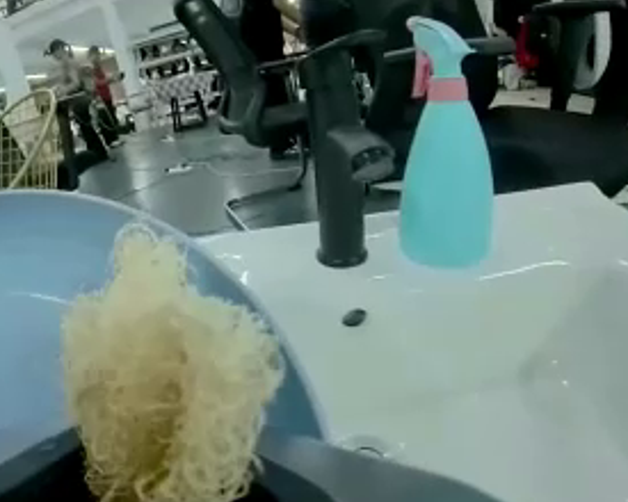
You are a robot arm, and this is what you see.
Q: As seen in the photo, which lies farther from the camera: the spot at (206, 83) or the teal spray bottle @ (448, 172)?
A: spot at (206, 83)
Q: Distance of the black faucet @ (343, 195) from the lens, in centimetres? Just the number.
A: 29.8
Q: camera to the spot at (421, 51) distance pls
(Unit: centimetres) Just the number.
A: 29.5
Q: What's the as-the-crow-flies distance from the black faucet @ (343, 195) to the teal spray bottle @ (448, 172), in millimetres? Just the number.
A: 85
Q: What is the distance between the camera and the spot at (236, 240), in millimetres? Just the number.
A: 367
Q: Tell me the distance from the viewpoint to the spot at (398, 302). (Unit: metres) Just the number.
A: 0.309
